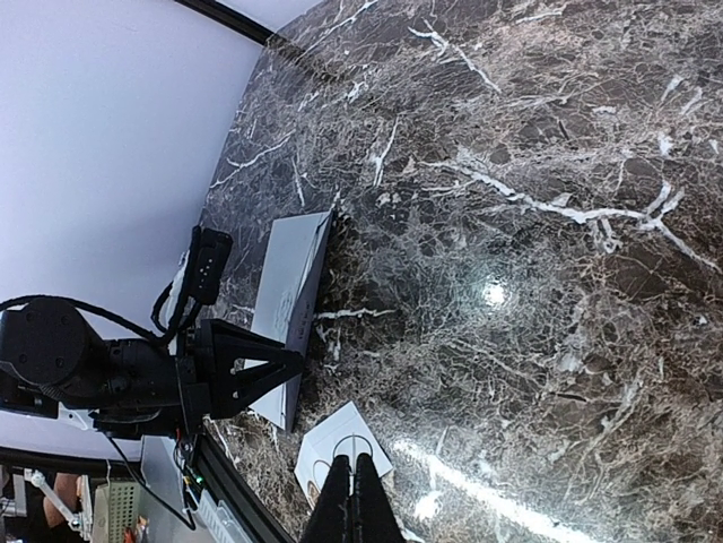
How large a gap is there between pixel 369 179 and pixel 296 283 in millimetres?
125

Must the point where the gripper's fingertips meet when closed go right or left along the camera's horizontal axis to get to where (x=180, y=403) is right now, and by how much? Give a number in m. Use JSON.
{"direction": "left", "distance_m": 0.131}

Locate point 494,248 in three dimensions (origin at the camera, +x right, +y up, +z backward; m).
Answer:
(0.092, 0.015, -0.238)

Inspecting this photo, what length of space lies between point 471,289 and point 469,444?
9.9 cm

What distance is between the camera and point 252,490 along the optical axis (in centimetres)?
37.4

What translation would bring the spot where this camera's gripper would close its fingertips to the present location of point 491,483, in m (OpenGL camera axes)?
(0.084, -0.074, -0.103)

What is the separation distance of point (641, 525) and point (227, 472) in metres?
0.437

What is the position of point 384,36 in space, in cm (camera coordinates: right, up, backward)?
(3.9, 26.9, -38.7)

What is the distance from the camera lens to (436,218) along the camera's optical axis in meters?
0.278

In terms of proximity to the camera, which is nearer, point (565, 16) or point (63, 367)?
point (63, 367)

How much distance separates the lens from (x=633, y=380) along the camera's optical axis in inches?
6.12

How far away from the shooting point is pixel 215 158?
74.6 cm

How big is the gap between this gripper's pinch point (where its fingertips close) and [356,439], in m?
0.205

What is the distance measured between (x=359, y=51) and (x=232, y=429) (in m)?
0.484

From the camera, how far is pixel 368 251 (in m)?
0.326

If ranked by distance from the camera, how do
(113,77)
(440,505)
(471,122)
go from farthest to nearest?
(113,77), (471,122), (440,505)

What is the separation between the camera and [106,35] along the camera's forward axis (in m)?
0.552

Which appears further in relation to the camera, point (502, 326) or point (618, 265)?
point (502, 326)

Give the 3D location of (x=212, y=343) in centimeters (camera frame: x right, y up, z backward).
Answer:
(-10.0, -5.2, -26.6)

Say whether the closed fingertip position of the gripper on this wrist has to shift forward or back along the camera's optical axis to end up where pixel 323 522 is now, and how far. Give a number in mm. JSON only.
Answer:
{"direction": "back", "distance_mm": 31}

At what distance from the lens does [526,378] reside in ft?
0.659

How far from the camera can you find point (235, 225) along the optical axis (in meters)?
0.554

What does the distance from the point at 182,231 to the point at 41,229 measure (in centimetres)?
28.8

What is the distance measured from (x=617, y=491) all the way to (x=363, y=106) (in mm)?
393

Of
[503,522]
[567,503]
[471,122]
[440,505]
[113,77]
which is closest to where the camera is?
[567,503]

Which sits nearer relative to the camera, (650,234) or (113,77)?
(650,234)

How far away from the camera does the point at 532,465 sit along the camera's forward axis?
0.600 feet
